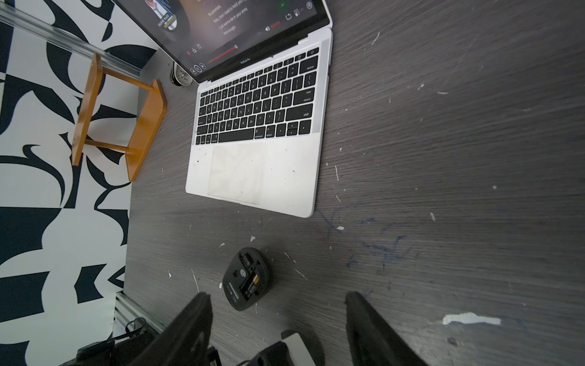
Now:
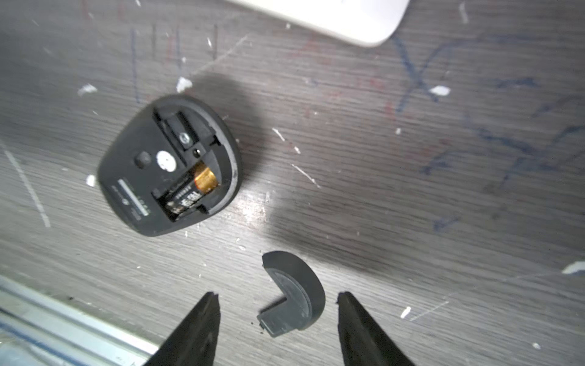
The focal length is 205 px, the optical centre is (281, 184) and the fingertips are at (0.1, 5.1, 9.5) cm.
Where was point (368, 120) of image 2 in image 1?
[318, 244]
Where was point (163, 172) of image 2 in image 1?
[242, 277]
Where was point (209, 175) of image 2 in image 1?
[257, 277]
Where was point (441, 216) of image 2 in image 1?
[363, 290]
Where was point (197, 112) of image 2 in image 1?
[252, 252]
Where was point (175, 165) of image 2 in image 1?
[245, 274]
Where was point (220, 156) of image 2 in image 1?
[259, 269]
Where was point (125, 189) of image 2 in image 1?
[231, 287]
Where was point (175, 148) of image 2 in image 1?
[245, 267]
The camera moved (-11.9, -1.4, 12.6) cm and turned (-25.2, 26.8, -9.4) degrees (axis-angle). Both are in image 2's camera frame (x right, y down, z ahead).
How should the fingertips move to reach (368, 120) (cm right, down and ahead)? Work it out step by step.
In image 1: (318, 244)
Lens distortion: small
Corrected for the turn = (318, 244) rotated by (25.2, -26.8, 9.4) degrees = (216, 148)
Disparity in x = 216 - 368 = -152 px
Pixels from centre = 216 - 281 = -65 px
Depth = (focal length * move right - pixels from centre * move ahead) / disparity = (205 * (-11.9) - (-65) * 12.6) / (-152) = (-2439.5 - (-819)) / (-152) = -1620.5 / (-152) = 10.7 cm
Right of the camera: about 4.6 cm
Down from the camera: about -3.1 cm
Offset = (right, down, depth) - fingertips = (4.6, -3.1, 10.7) - (0.1, 5.1, 9.5) = (4.5, -8.2, 1.2) cm
Between the fingers? no
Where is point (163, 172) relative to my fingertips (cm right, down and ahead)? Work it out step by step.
In image 1: (242, 277)
Lens distortion: small
Corrected for the turn = (242, 277) rotated by (25.2, -26.8, 9.4) degrees = (122, 172)
Disparity in x = 122 - 163 = -41 px
Pixels from centre = 122 - 281 = -159 px
Depth = (focal length * move right - pixels from centre * move ahead) / disparity = (205 * (-11.9) - (-159) * 12.6) / (-41) = (-2439.5 - (-2003.4)) / (-41) = -436.1 / (-41) = 10.6 cm
Right of the camera = (x - centre x) * depth / focal length = (163 - 281) * 10.6 / 205 = -6.1 cm
Down from the camera = (y - centre y) * depth / focal length = (172 - 184) * 10.6 / 205 = -0.6 cm
Offset = (right, down, depth) - fingertips = (-6.1, -0.6, 10.6) - (0.1, 5.1, 9.5) = (-6.2, -5.7, 1.1) cm
Between the fingers? no
